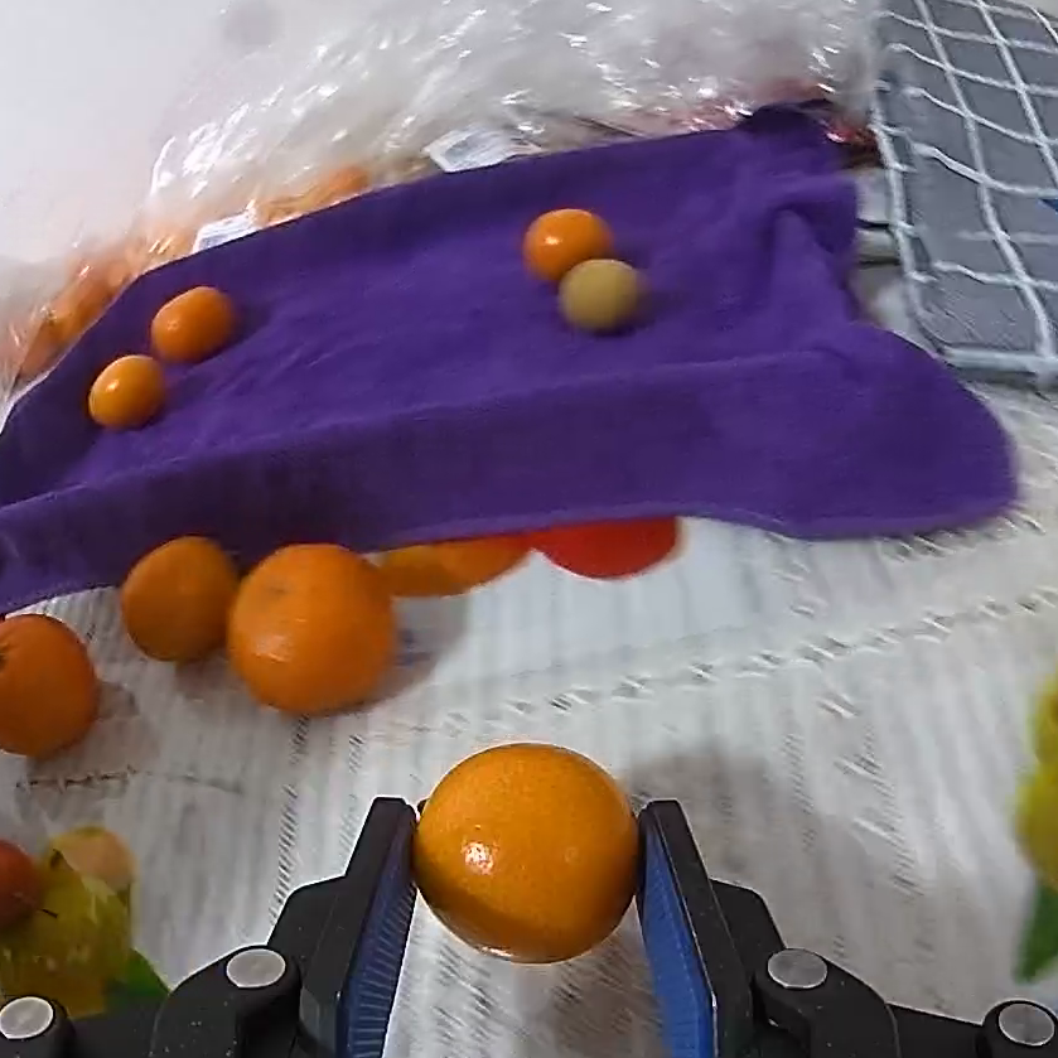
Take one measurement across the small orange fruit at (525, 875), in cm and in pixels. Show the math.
Actual size ≈ 3.2 cm
Edges: (525, 743), (525, 961)
Size in the image = 961 − 743 = 218 px
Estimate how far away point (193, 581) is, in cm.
19.7
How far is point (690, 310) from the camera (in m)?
0.252
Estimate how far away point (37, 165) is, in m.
0.432
